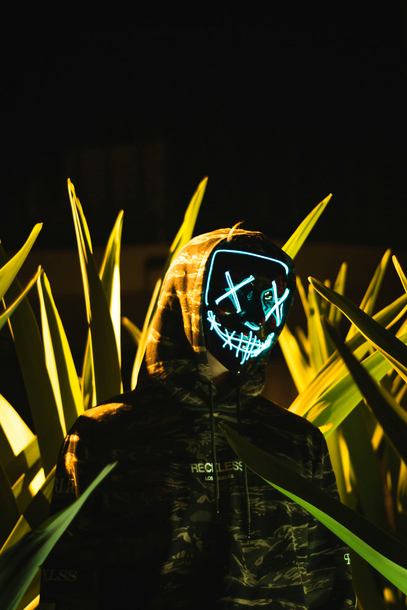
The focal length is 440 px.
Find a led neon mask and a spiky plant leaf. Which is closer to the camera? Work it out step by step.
Led neon mask: at (244, 304), depth ≈ 67.6 cm
Spiky plant leaf: at (97, 311), depth ≈ 81.4 cm
Depths: 67.6 < 81.4
Closer: led neon mask
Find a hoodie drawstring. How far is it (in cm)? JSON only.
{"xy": [243, 465], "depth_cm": 62.8}
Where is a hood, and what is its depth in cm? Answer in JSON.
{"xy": [187, 332], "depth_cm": 66.5}
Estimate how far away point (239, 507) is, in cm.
62.4
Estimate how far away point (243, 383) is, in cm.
68.8
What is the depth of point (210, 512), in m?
0.611
